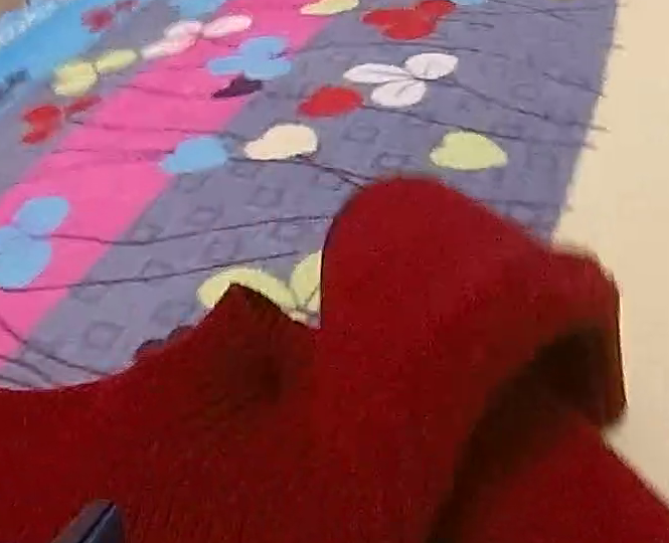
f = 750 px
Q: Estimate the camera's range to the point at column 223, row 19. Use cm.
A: 57.3 centimetres from the camera.
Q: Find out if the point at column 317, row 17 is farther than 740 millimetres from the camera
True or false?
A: false
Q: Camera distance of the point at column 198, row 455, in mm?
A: 214 millimetres or so.
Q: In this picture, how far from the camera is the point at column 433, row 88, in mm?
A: The camera is 434 millimetres from the point at column 433, row 88.
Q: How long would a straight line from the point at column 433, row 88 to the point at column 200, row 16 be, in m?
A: 0.246 metres or so.
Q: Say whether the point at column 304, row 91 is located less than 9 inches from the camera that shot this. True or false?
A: false
